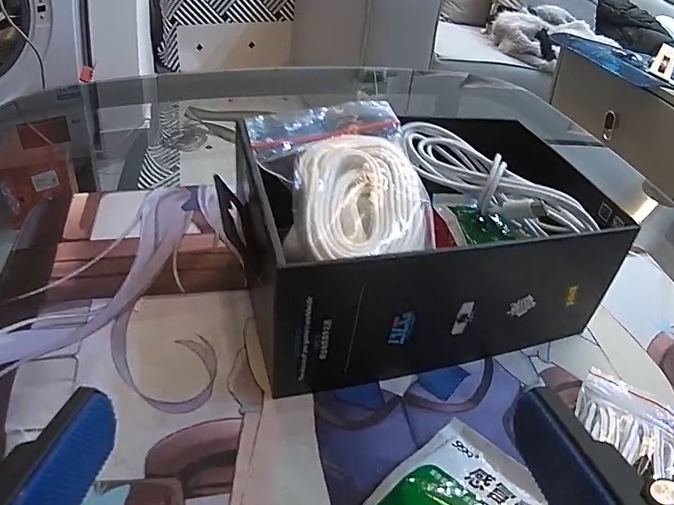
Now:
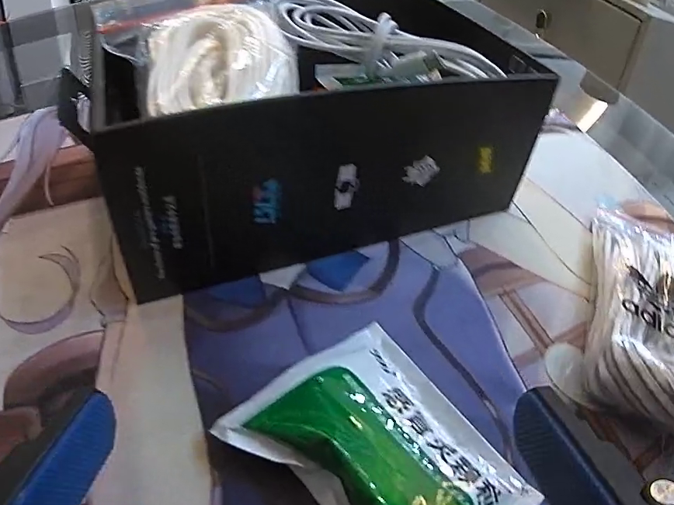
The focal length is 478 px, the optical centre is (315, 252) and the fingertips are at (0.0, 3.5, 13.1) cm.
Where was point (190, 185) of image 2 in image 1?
[347, 312]
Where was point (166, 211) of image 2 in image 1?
[322, 331]
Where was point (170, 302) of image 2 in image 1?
[302, 399]
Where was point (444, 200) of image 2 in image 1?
[533, 326]
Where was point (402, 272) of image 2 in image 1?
[495, 387]
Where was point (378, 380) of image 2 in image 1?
[465, 465]
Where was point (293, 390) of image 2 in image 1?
[407, 481]
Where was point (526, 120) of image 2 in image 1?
[608, 264]
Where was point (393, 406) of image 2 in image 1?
[477, 485]
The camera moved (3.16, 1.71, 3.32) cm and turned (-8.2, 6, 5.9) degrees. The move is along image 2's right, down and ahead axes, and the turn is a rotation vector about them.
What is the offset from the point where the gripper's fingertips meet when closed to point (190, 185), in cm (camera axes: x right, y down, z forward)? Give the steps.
Same point in image 1: (347, 312)
Lens distortion: small
Corrected for the turn = (347, 312) rotated by (8.2, -6, -5.9) degrees = (299, 242)
Disparity in x = 299 − 190 = 109 px
Pixels from centre = 299 − 315 = -16 px
Depth = (focal length × move right − pixels from centre × move ahead) / disparity = (478 × 3.16 − (-16) × 3.32) / 109 = (1510.48 − (-53.12)) / 109 = 1563.6 / 109 = 14.3 cm
Right of the camera ≈ -3.9 cm
Down from the camera ≈ -2.1 cm
From the fingertips = (right, down, depth) − fingertips = (-3.9, -2.1, 14.3) − (0.0, 3.5, 13.1) = (-3.9, -5.6, 1.2) cm
Between the fingers? no
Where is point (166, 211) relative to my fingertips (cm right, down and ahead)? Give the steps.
Same point in image 1: (322, 331)
Lens distortion: small
Corrected for the turn = (322, 331) rotated by (8.2, -6, -5.9) degrees = (277, 264)
Disparity in x = 277 − 166 = 111 px
Pixels from centre = 277 − 315 = -38 px
Depth = (focal length × move right − pixels from centre × move ahead) / disparity = (478 × 3.16 − (-38) × 3.32) / 111 = (1510.48 − (-126.16)) / 111 = 1636.64 / 111 = 14.7 cm
Right of the camera ≈ -4.8 cm
Down from the camera ≈ -1.3 cm
From the fingertips = (right, down, depth) − fingertips = (-4.8, -1.3, 14.7) − (0.0, 3.5, 13.1) = (-4.8, -4.8, 1.6) cm
Between the fingers? no
